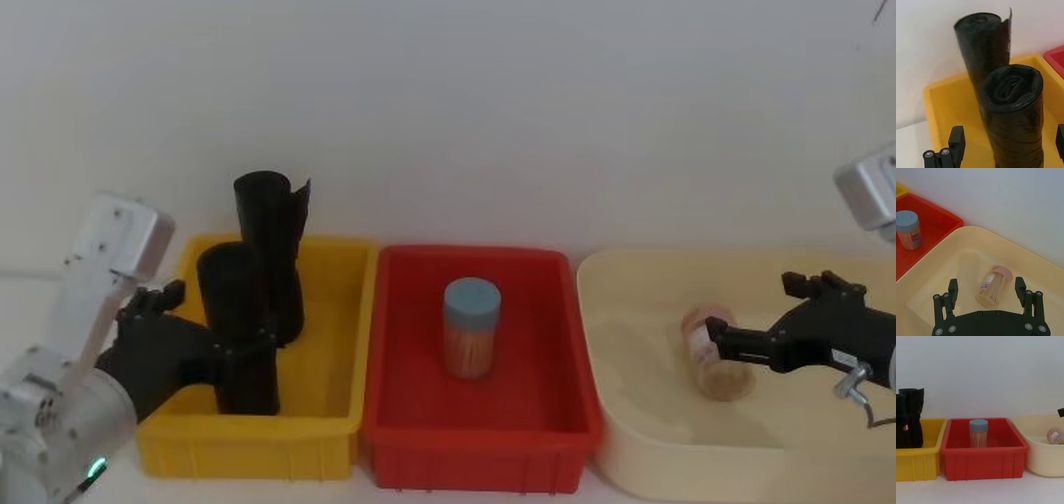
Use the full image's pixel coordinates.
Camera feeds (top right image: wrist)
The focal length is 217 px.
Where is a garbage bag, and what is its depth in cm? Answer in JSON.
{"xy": [1014, 119], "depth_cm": 13.4}
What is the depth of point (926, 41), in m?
0.261
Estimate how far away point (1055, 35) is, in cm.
33.0
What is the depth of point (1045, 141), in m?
0.306
